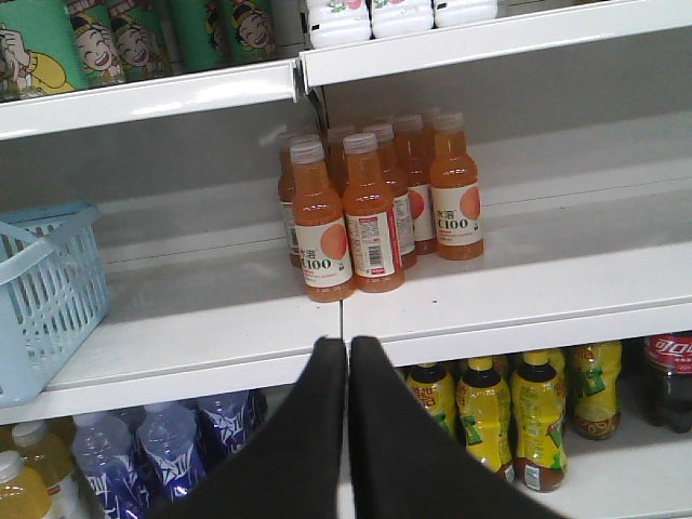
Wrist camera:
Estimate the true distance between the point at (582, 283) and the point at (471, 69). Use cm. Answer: roughly 37 cm
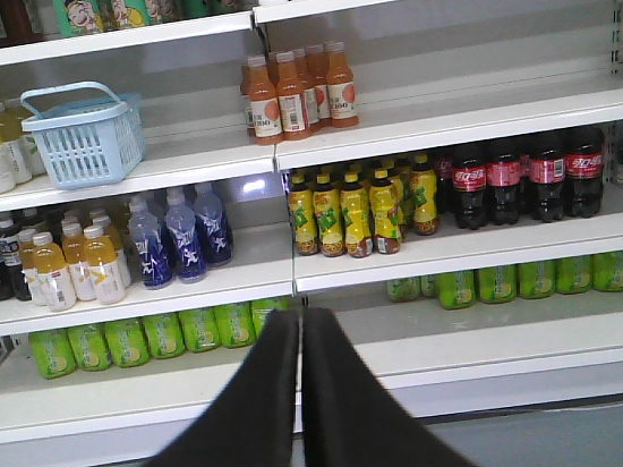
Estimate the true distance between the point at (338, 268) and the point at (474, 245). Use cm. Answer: roughly 32 cm
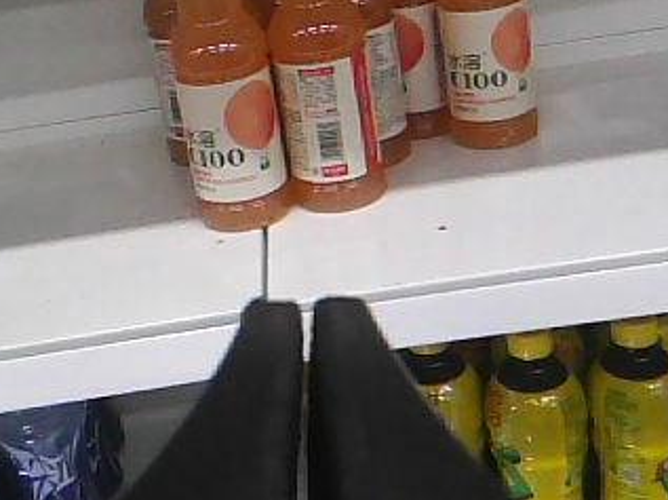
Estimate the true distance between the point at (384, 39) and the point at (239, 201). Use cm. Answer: roughly 15 cm
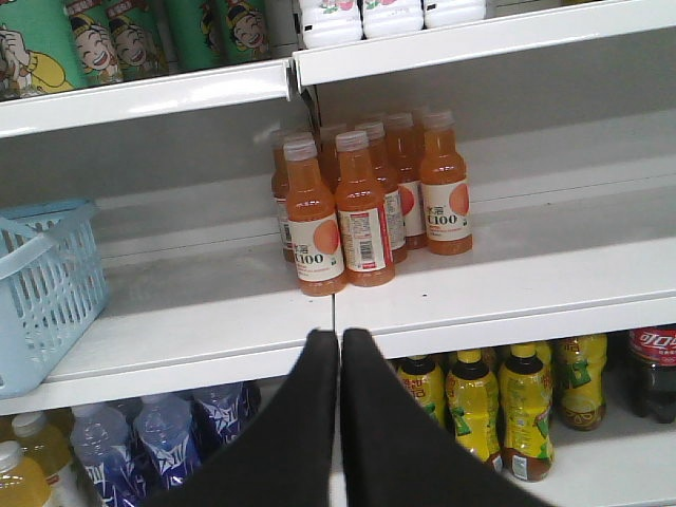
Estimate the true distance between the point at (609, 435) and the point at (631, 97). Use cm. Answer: roughly 51 cm
